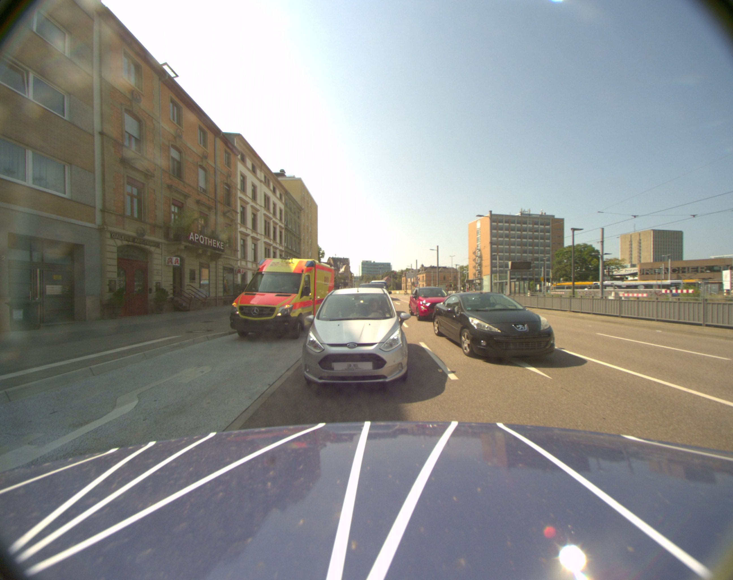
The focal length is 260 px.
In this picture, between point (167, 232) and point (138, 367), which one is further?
point (167, 232)

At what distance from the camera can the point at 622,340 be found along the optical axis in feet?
26.4

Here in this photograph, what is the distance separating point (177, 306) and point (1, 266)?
7.92 m

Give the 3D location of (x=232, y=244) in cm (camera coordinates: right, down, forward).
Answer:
(-1177, -418, 2233)

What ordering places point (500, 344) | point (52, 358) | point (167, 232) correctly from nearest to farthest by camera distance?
point (500, 344) < point (52, 358) < point (167, 232)

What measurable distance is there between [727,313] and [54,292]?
2508cm

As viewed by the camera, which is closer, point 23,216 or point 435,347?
point 435,347

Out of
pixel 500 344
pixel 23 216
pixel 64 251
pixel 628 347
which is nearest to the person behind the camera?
pixel 500 344

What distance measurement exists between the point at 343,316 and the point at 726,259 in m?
87.6

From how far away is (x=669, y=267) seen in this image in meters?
49.7

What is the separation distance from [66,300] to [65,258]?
1903mm

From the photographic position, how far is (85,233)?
1205 centimetres

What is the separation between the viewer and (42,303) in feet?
35.6

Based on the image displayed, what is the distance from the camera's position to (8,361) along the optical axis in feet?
18.4

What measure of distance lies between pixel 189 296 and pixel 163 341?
11.2 m

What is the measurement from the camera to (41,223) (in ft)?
34.2

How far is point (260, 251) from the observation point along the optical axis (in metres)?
30.9

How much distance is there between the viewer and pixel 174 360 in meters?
5.89

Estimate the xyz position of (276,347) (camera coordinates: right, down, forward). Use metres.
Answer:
(-2.68, 1.58, 7.50)

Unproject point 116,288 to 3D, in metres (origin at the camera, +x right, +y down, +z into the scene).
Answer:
(-12.97, -0.22, 13.25)

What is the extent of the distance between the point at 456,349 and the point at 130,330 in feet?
40.0

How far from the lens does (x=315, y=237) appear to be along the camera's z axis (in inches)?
2367

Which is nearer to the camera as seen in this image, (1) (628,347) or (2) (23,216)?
(1) (628,347)
